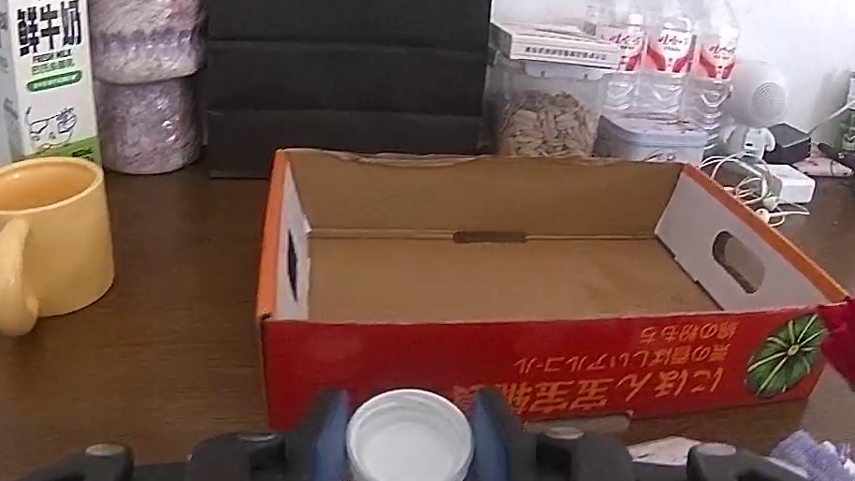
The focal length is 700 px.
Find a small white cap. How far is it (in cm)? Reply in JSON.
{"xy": [408, 437], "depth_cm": 12.3}
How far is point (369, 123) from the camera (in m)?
0.640
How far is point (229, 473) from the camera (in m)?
0.087
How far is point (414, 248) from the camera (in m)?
0.526
